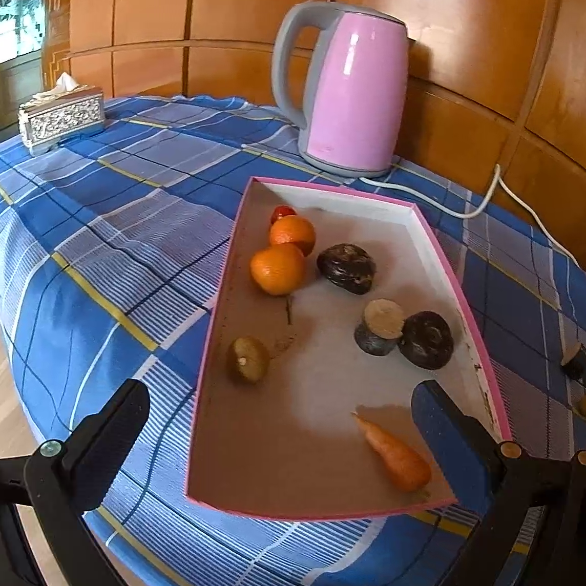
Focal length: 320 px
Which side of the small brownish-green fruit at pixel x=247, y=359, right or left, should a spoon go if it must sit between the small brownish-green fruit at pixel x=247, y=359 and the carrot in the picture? right
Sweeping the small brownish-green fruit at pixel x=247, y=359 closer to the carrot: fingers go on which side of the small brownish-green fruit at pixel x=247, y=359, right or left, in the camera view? left
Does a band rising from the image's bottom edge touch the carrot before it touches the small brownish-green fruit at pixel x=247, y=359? yes
